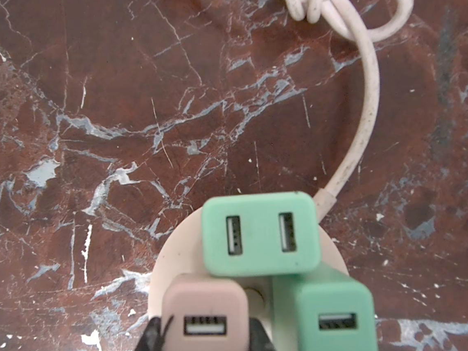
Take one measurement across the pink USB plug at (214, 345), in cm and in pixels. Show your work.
Physical size ≈ 2.4 cm
Edge pixels: (163, 345), (248, 345)
Size in the image = 248 - 163 = 85 px
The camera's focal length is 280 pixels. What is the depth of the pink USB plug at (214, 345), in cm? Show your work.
Depth = focal length · physical size / size in the image = 280 · 2.4 / 85 = 7.9 cm
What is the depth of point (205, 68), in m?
0.18
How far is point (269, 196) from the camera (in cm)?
9.7
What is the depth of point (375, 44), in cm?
17.6
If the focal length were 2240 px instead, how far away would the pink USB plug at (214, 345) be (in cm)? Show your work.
Depth = focal length · physical size / size in the image = 2240 · 2.4 / 85 = 63.2 cm
